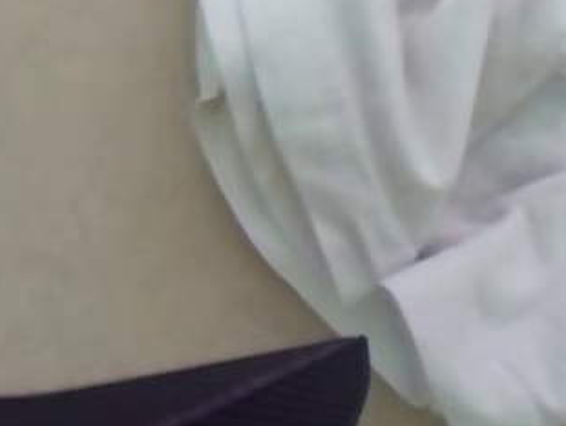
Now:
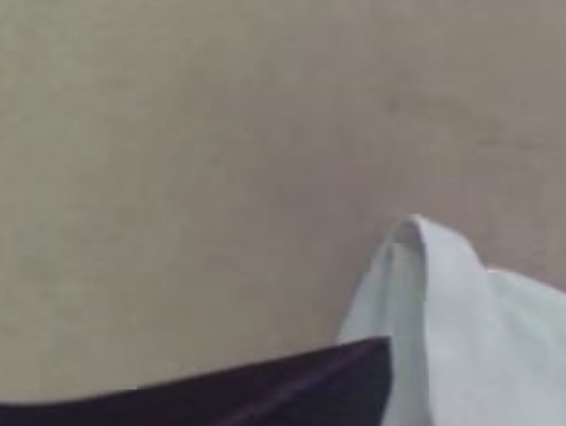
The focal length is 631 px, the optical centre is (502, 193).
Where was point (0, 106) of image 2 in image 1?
out of view
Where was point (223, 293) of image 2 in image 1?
out of view
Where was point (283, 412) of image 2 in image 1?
on the gripper
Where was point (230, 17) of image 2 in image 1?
out of view
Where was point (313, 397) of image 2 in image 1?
on the gripper
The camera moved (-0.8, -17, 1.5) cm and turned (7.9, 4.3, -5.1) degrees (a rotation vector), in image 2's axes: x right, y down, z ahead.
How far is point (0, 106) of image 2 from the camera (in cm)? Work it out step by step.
In image 1: out of view, so can't triangulate
Depth: about 12.6 cm
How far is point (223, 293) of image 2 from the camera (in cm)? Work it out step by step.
In image 1: out of view, so can't triangulate
Depth: about 15.0 cm
